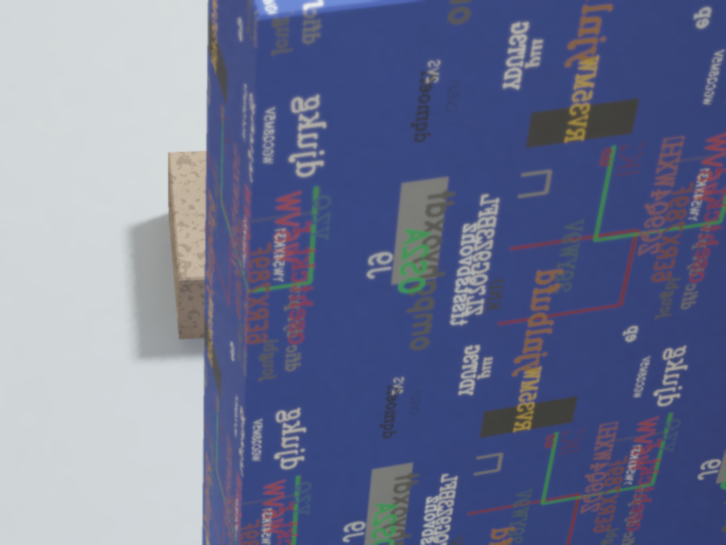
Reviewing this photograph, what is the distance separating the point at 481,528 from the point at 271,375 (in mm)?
109

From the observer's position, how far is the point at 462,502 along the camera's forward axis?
0.62m

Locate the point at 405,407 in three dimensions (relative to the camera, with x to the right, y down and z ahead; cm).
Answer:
(1.2, 3.7, 58.0)

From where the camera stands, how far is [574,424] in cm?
60.6

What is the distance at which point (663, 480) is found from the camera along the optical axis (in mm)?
638

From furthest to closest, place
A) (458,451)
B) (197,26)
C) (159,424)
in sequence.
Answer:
(197,26), (159,424), (458,451)

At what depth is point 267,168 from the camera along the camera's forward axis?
0.50 meters

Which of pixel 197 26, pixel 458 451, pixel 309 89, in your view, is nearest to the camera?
pixel 309 89

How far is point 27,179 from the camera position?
84.2cm

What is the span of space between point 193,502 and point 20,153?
0.629ft

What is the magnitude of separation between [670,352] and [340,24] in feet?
0.56

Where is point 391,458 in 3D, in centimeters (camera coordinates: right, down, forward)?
(0.8, 5.3, 59.5)

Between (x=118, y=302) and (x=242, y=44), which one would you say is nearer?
(x=242, y=44)

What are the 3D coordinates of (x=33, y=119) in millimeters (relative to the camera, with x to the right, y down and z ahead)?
(-136, -63, 867)

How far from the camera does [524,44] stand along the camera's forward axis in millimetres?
493

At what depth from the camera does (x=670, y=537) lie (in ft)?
2.17

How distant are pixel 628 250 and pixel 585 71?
69mm

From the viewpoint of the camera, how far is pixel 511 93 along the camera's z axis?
0.50 meters

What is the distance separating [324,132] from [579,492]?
18.4cm

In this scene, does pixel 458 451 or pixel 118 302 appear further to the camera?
pixel 118 302

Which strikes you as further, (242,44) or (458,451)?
(458,451)

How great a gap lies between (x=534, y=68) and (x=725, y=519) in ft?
0.72

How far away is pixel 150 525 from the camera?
726 millimetres
